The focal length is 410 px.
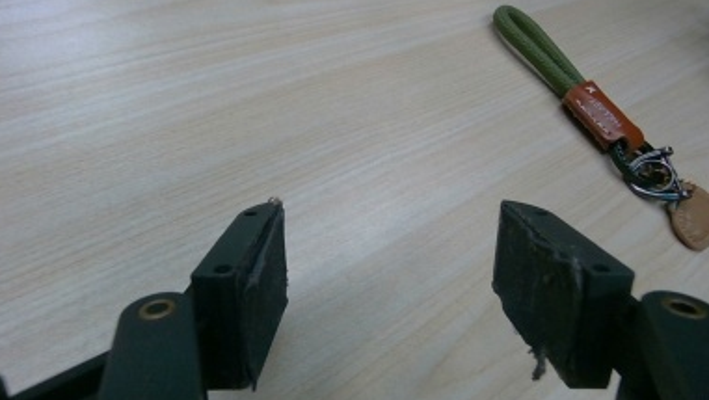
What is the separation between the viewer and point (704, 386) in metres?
0.048

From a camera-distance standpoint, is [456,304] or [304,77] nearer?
[456,304]

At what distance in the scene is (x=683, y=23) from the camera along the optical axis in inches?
12.52

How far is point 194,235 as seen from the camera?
0.131 meters

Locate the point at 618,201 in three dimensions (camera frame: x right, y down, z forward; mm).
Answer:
(123, 1, 185)

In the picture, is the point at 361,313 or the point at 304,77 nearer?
the point at 361,313

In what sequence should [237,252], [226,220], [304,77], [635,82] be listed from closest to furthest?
[237,252] < [226,220] < [304,77] < [635,82]

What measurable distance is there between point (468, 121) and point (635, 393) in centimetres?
14.8

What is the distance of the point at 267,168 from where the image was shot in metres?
0.151

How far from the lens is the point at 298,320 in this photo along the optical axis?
0.404ft

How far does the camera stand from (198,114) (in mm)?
158

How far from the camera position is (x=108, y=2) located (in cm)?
18.1

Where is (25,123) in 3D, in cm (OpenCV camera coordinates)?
(-11.3, -2.6, 13.9)

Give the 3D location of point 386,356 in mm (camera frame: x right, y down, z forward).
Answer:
(10, 48, 123)

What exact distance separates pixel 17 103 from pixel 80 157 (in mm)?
33

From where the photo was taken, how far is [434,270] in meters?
0.143

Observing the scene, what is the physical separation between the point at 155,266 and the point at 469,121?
5.78 inches

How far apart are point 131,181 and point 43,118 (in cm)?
4.1

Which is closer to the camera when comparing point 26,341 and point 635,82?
point 26,341

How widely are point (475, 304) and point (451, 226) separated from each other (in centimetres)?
3.1

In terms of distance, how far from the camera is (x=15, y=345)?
0.340 ft

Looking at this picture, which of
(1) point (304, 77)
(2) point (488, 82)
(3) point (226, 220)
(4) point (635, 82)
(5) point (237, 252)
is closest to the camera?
(5) point (237, 252)

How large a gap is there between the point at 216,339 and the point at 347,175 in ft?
0.319
